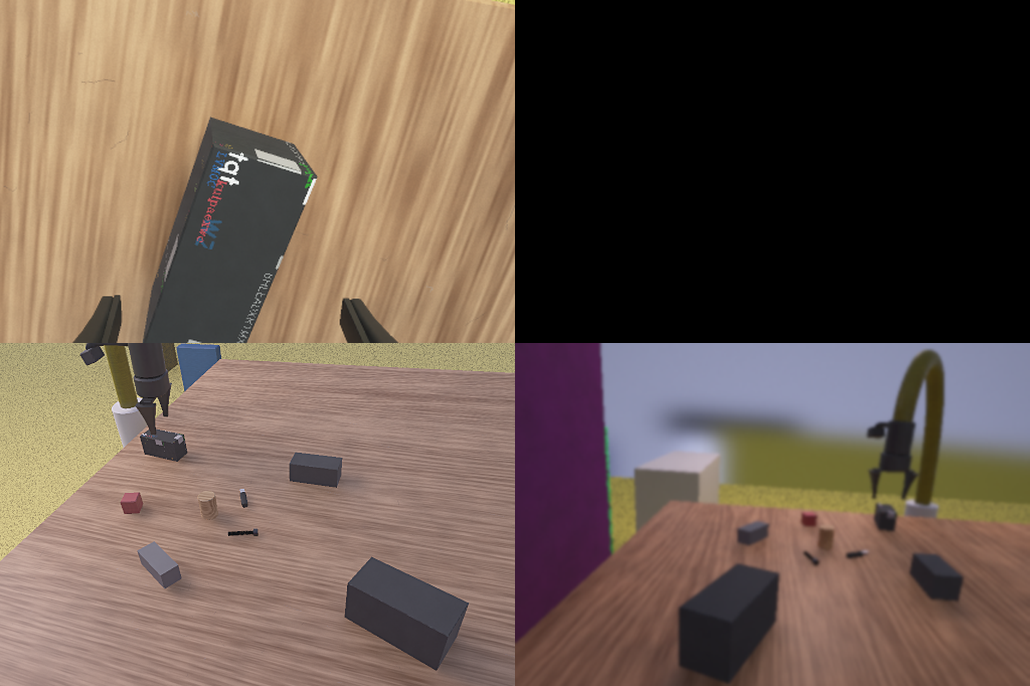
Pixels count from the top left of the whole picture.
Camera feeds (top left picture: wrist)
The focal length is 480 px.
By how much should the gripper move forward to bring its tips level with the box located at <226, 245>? 2.3 centimetres
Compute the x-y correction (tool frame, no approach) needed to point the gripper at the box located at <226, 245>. Left: 0.1 centimetres / up: 1.0 centimetres
